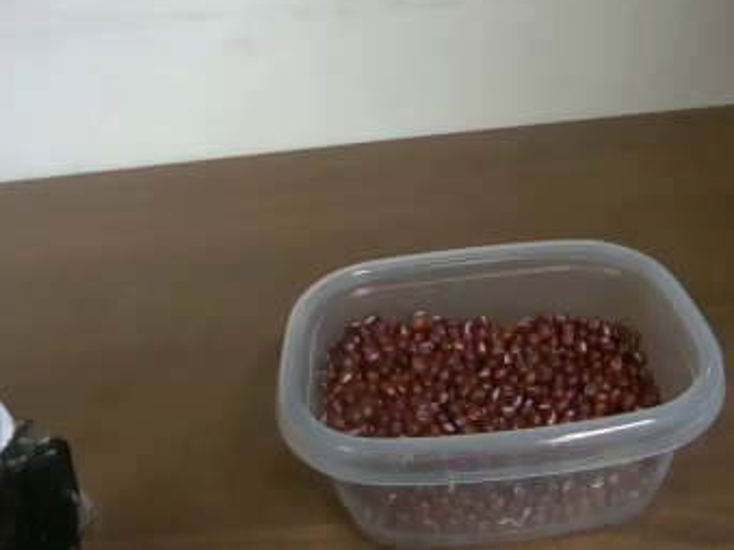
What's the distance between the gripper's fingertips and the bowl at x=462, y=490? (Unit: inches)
6.3
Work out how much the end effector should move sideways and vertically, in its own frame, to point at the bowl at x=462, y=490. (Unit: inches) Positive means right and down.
(0.5, 4.5)
